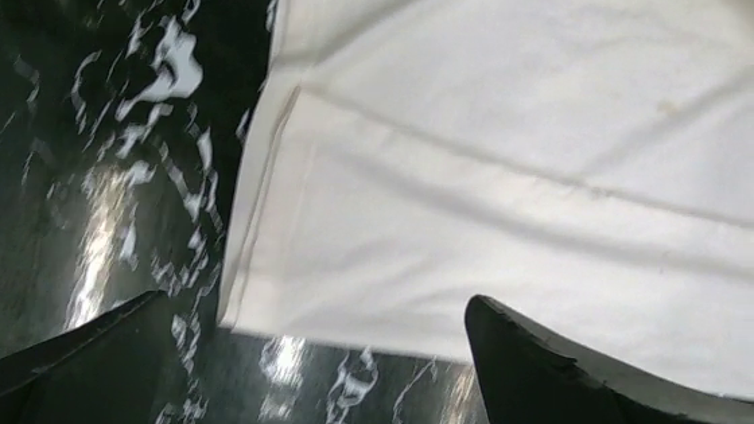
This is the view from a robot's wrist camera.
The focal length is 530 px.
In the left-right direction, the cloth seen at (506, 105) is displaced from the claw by 11.2 cm to the right.
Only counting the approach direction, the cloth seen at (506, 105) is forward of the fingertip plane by 19.0 cm.
